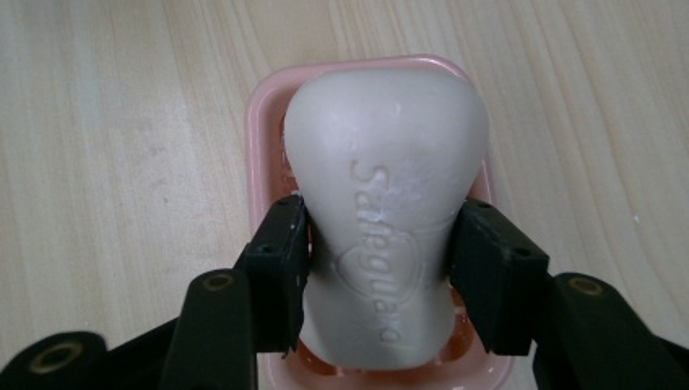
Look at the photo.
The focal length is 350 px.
- Depth to pixel (104, 67), please. [m] Reply in plain English.
- Close to 0.162 m.
- Pixel (662, 212): more than 0.3 m from the lens or not?
- Nope.
- Estimate depth: pixel (473, 46). [m] Reply in plain English.
- 0.163 m.
- I'm wondering how far pixel (572, 26) is from pixel (108, 267). [m] Reply in plain English.
- Somewhere around 0.236 m.
